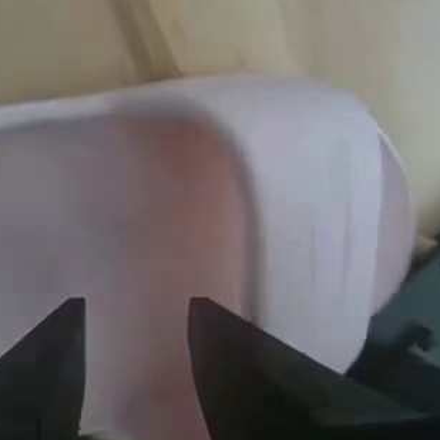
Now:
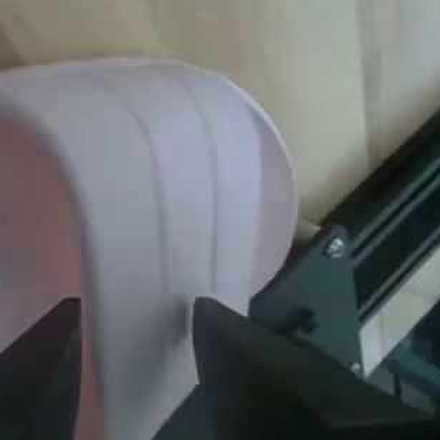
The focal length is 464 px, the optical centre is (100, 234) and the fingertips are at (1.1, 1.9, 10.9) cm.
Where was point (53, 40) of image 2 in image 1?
[204, 48]
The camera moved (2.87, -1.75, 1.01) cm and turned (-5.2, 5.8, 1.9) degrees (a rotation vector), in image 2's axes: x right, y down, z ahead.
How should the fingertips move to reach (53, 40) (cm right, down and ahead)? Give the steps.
Same point in image 1: (204, 48)
Lens distortion: small
With the camera's turn undone = (204, 48) rotated by (5.2, -5.8, -1.9) degrees = (152, -2)
Shift in x = 152 − 53 = 99 px
Pixels from centre = 152 − 100 = 52 px
Depth = (focal length × move right − pixels from centre × move ahead) ÷ shift = (464 × 2.87 − 52 × 1.01) ÷ 99 = (1331.68 − 52.52) ÷ 99 = 1279.16 ÷ 99 = 12.9 cm
Right of the camera = (x − centre x) × depth ÷ focal length = (53 − 100) × 12.9 ÷ 464 = -1.3 cm
Down from the camera = (y − centre y) × depth ÷ focal length = (40 − 234) × 12.9 ÷ 464 = -5.4 cm
From the fingertips = (right, down, depth) − fingertips = (-1.3, -5.4, 12.9) − (1.1, 1.9, 10.9) = (-2.4, -7.3, 2.0) cm
Is that point where the fingertips would close? no
